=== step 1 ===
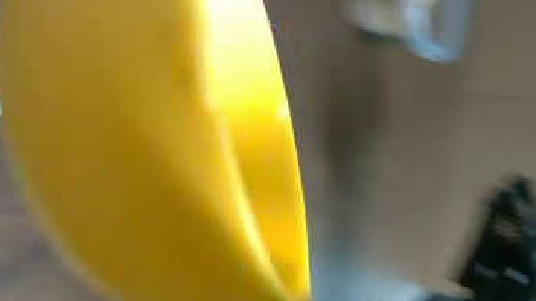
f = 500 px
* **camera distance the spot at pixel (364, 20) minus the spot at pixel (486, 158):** -456 mm
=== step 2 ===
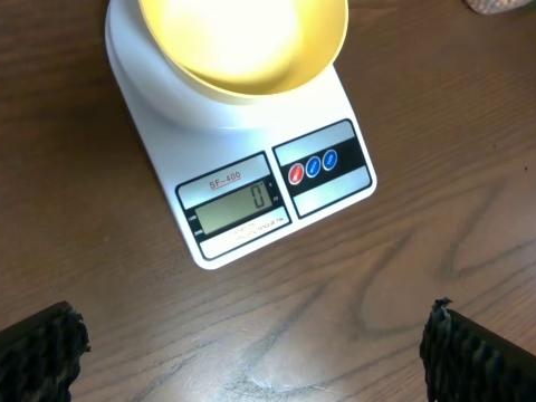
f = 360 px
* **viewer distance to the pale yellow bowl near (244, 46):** 235 mm
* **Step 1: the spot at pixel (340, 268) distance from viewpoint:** 525 mm
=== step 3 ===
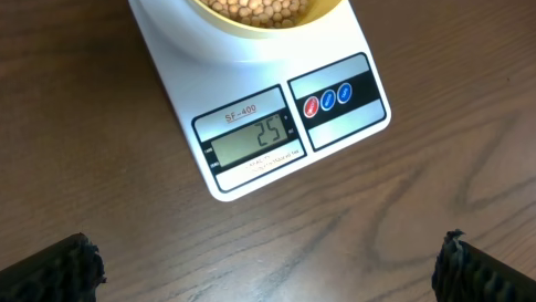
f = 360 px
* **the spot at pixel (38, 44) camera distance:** 240 mm
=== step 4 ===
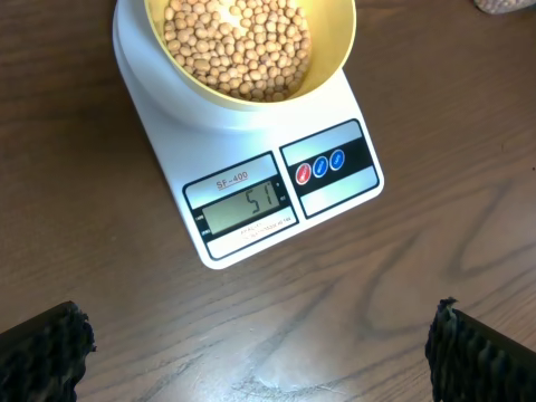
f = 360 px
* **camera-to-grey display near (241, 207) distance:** 248 mm
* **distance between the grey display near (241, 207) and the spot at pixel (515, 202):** 255 mm
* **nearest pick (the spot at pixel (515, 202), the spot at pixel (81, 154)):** the spot at pixel (81, 154)
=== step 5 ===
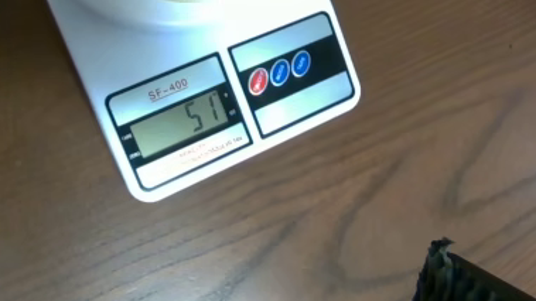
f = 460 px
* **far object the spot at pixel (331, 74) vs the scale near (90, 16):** the spot at pixel (331, 74)
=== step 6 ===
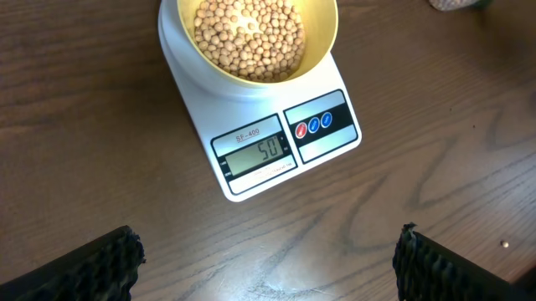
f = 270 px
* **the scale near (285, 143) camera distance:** 256 mm
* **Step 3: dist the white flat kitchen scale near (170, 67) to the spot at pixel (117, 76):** 44 mm
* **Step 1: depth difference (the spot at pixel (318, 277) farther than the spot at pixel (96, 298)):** 225 mm
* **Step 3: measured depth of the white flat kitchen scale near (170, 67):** 235 mm
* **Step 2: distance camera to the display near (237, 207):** 249 mm
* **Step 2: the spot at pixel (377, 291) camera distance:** 291 mm
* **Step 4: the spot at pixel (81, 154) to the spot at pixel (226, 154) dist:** 98 mm
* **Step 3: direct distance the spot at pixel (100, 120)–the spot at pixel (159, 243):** 94 mm
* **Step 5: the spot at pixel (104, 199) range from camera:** 246 mm
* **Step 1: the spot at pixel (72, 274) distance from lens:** 243 mm
